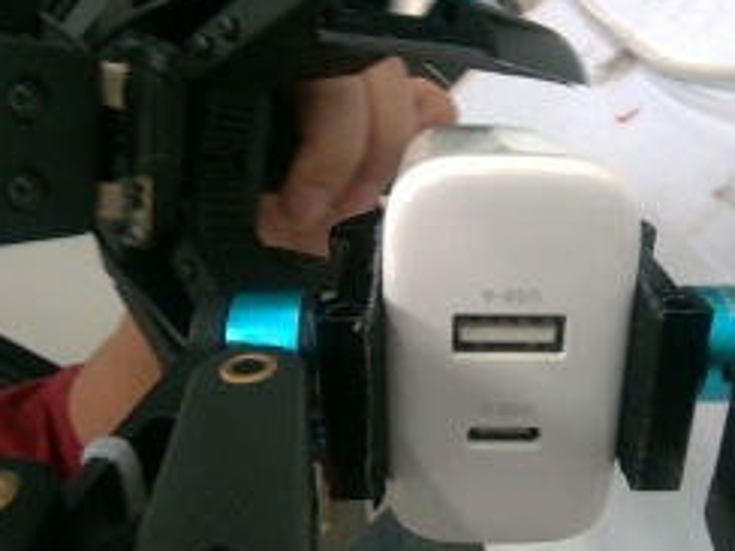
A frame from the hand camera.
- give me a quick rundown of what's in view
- A white charger is held between two black gripper jaws, with black linkages and shiny blue parts around them. Behind it there's a person's hand, part of a red sleeve and a pale surface.
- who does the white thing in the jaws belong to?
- I can't tell who owns it from the photo.
- depth of point column 131, row 127
- Estimated at 0.163 m.
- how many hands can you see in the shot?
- I can see one hand.
